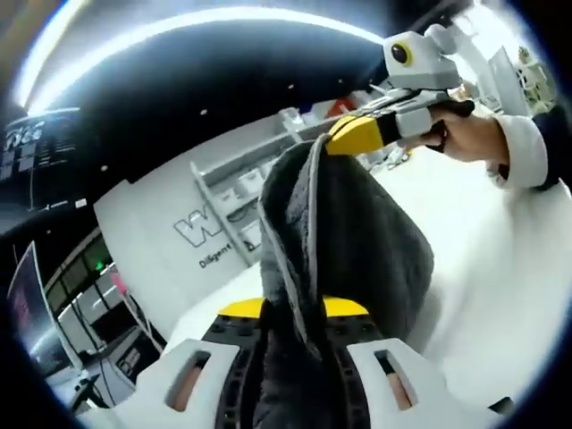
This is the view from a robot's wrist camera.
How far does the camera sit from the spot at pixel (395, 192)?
Approx. 0.59 m

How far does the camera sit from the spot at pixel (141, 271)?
Approx. 1.88 m

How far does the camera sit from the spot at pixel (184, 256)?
Approx. 2.30 m

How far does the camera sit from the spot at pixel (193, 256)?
Approx. 2.36 m

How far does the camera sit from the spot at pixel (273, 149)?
Approx. 2.87 m

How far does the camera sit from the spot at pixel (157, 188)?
Approx. 2.34 m

